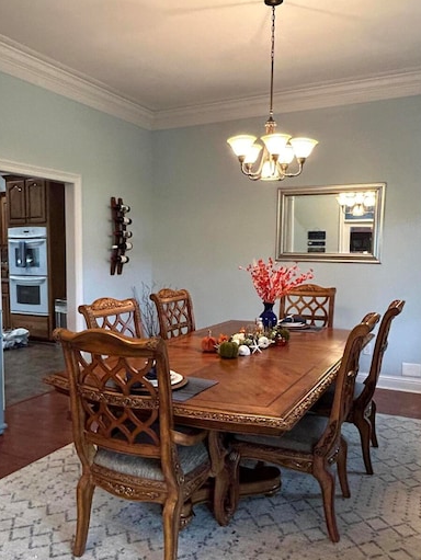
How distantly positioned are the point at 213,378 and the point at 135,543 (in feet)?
2.68

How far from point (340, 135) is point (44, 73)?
278 centimetres

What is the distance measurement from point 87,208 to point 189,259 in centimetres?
136

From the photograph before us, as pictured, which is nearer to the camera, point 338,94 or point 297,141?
point 297,141

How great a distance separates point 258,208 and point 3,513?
3.81 metres

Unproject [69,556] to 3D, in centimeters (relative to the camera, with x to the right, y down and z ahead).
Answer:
(-61, 119, 202)

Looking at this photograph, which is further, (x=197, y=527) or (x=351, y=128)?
(x=351, y=128)

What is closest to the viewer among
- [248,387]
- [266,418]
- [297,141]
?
[266,418]

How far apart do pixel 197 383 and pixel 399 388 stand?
3.27 meters

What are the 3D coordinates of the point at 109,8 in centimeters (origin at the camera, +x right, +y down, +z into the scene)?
(-66, -175, 320)

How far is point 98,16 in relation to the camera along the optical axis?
3.32 meters

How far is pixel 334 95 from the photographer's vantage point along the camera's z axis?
4823 mm

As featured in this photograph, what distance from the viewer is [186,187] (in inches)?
221

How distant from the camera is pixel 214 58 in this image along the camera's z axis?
411 cm

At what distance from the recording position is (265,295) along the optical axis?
3010 mm

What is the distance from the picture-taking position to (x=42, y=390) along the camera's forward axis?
441 centimetres

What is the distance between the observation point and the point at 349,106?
4.81 meters

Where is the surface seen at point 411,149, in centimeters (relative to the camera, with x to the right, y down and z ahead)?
(183, -118, 461)

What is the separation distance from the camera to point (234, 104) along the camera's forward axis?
5236 millimetres

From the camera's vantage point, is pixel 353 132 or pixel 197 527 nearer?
pixel 197 527

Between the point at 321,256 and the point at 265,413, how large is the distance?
11.4ft

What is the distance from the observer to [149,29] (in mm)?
3530

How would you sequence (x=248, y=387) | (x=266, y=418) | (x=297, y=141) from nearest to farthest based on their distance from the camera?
(x=266, y=418) → (x=248, y=387) → (x=297, y=141)
